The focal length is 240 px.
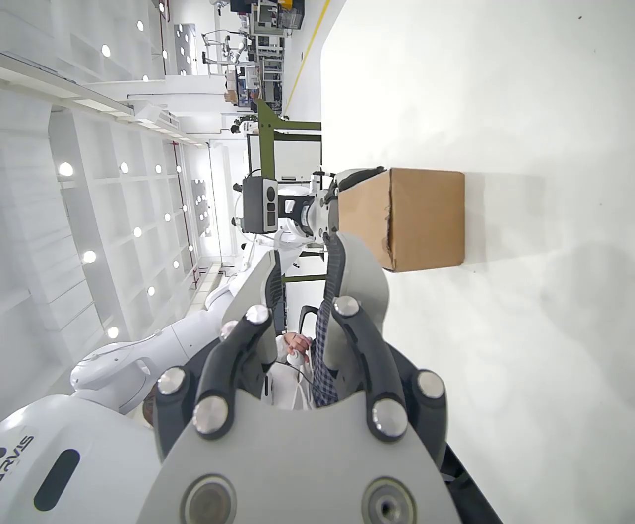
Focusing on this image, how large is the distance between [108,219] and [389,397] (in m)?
5.56

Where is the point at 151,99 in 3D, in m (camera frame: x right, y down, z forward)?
(-2.925, -2.650, 3.914)

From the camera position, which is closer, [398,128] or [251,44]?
[398,128]

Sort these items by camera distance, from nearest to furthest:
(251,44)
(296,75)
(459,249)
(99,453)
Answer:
(459,249) < (99,453) < (296,75) < (251,44)

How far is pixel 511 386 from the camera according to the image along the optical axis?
173 mm

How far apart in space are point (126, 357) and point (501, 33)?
693 mm

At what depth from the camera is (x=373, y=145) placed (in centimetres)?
35.9

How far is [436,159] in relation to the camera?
235 millimetres

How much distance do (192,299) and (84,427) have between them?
22.273 ft

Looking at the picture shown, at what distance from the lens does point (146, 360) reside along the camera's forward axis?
1.509 feet

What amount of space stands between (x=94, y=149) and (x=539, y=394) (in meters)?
5.74

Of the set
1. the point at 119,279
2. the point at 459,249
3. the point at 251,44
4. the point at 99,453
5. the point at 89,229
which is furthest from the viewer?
the point at 119,279

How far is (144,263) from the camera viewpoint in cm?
494.7

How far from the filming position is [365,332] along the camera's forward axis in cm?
7.5

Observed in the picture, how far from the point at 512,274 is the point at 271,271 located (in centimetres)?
17.6

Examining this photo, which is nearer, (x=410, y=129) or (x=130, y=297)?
(x=410, y=129)

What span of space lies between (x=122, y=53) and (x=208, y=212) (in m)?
3.60

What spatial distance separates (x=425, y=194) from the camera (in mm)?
192

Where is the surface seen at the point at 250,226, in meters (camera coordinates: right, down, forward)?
(-0.077, -0.029, 0.274)

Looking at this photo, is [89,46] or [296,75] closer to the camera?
[296,75]

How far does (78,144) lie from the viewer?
11.461 feet

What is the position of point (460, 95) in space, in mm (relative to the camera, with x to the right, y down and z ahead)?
(125, -136, 197)

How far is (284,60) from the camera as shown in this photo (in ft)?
11.66
